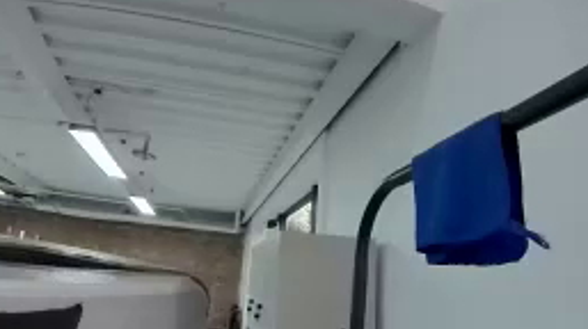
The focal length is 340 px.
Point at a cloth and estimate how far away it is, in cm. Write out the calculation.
Location: (467, 193)
Endpoints: (451, 138), (486, 264)
Size in pixels = √((486 − 451)² + (264 − 138)²) = 131 px
True size ≈ 14.1 cm
Distance from the camera = focal length × true size / size in pixels = 340 × 14.1 / 131 = 36.6 cm
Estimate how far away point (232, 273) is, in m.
5.755
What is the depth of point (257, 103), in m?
2.449
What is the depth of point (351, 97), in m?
2.008
